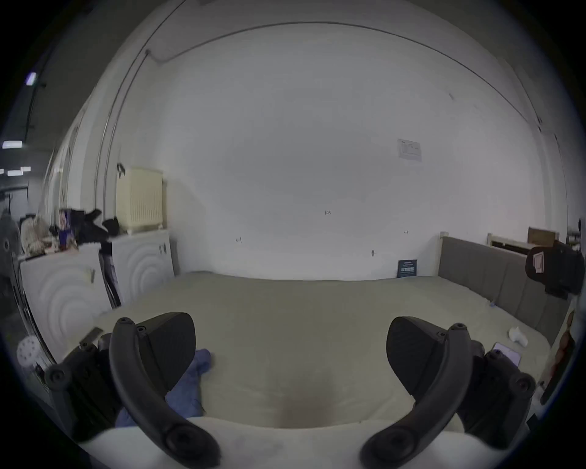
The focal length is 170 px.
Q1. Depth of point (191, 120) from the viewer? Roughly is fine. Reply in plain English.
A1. From the lens, point (191, 120) is about 115 cm away.

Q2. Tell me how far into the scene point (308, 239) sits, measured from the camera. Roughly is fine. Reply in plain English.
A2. The distance from the camera to point (308, 239) is 119 cm.

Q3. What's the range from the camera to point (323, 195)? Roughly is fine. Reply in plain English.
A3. The distance between the lens and point (323, 195) is 115 cm.

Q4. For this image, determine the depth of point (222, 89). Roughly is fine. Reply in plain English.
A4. The z-distance from the camera to point (222, 89) is 109 cm.

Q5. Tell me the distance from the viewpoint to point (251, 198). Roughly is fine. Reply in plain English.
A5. Along the camera's viewing axis, point (251, 198) is 120 cm out.

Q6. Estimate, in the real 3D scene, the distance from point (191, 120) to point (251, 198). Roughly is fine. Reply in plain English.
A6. Straight-line distance, point (191, 120) to point (251, 198): 98 cm.

